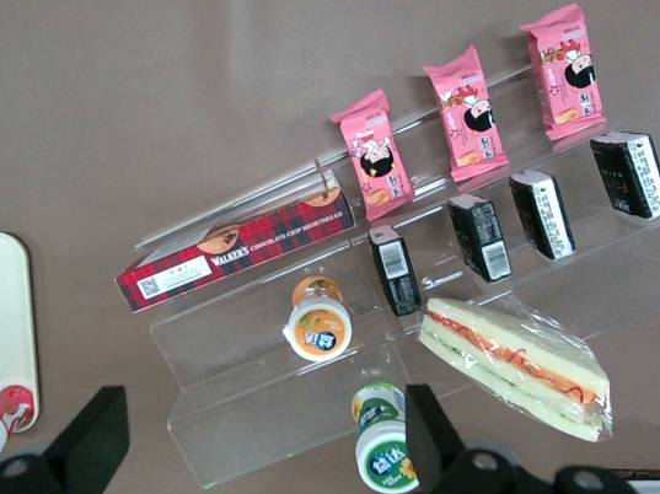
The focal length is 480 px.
Compared with the jaws, is the green-capped bottle on the left or the right?
Hmm, right.
How far is it from the fingertips to the sandwich?
Around 27.6 centimetres to the sandwich.
Looking through the gripper camera, what's the vertical distance between the gripper's aim line and the green-capped bottle?
I'd say 14.0 centimetres down.
If the hand keeps moving straight where it points, how far until the fingertips are level with the green-capped bottle?
18.9 centimetres in the pointing direction.
